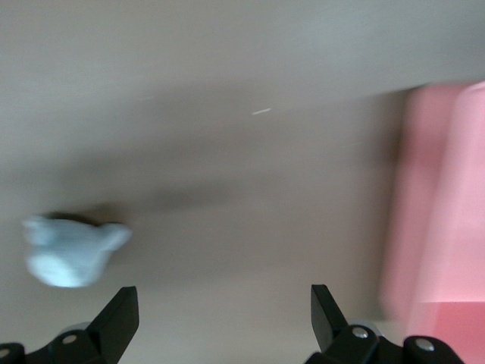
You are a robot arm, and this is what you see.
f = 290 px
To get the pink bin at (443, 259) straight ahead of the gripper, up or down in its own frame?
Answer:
down
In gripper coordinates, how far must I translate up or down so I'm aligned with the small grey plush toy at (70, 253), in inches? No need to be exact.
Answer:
2 in down
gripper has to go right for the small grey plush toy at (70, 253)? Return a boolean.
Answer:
false
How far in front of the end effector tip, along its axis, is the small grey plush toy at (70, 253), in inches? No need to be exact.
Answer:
8 in
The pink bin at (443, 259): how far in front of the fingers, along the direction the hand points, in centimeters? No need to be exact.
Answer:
22 cm
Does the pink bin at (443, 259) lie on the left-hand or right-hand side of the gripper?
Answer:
right
